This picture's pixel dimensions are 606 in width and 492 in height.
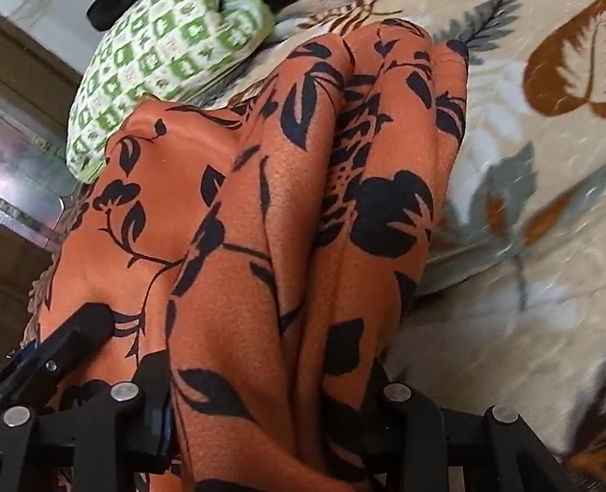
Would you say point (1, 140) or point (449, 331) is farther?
point (1, 140)

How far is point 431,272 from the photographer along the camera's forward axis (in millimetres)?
216

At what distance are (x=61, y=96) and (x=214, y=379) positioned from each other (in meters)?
1.32

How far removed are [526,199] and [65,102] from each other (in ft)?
4.31

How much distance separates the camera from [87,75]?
1.826ft

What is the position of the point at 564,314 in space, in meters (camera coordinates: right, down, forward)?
(0.142, 0.039, 0.161)

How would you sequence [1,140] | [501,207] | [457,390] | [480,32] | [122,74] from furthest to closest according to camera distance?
[1,140] → [122,74] → [480,32] → [501,207] → [457,390]

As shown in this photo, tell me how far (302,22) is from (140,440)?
568 mm

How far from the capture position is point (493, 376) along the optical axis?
17.1cm

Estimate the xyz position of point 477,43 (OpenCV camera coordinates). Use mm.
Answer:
(165, -177, 271)

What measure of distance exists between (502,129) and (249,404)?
0.25m

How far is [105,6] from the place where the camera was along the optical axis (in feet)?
1.67

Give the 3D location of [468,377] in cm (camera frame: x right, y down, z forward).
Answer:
(9.1, 7.2, 17.9)

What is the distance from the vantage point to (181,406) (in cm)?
6.6

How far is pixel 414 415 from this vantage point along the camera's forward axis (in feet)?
0.24

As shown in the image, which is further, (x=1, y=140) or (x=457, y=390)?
(x=1, y=140)

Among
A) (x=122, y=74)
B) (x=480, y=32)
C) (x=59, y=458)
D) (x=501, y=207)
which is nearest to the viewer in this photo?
(x=59, y=458)

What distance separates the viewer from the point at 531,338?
0.17 m

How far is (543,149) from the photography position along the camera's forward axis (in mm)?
204

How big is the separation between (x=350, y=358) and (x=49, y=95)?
1321 mm

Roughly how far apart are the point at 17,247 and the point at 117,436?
114.2 cm

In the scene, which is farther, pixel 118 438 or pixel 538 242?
pixel 538 242

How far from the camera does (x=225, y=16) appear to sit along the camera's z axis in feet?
1.49
